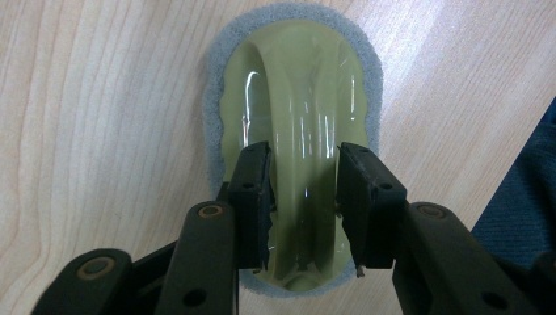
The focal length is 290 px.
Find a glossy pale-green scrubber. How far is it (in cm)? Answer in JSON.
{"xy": [294, 101], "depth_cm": 9.0}
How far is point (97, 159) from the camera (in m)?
0.148
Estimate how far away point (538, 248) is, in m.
0.191
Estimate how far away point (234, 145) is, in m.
0.109
